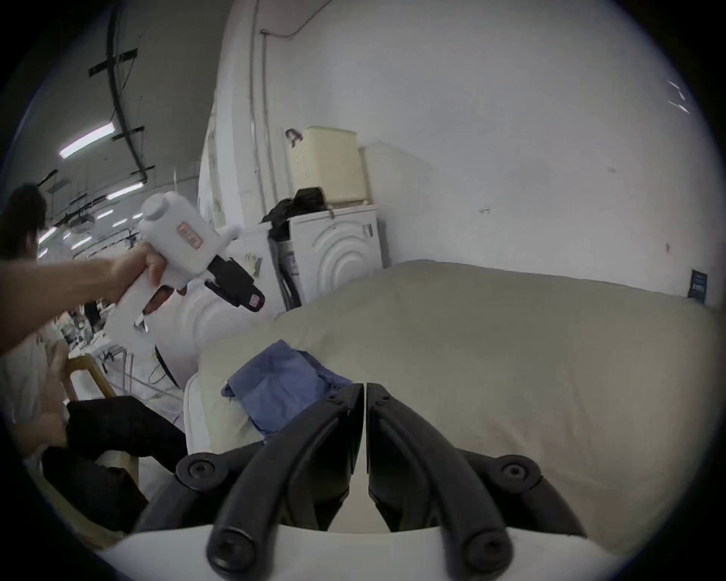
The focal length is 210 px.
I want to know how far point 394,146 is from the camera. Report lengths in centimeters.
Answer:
106.1 cm
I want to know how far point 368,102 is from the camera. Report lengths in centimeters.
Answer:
102.9 cm
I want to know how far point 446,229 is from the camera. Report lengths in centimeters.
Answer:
103.9 cm
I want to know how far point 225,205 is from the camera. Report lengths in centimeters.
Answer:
176.2 cm
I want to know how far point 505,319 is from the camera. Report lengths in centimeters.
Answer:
45.6 cm
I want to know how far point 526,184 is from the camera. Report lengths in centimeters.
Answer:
67.0 cm
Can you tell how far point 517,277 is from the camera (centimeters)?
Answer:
72.6 cm
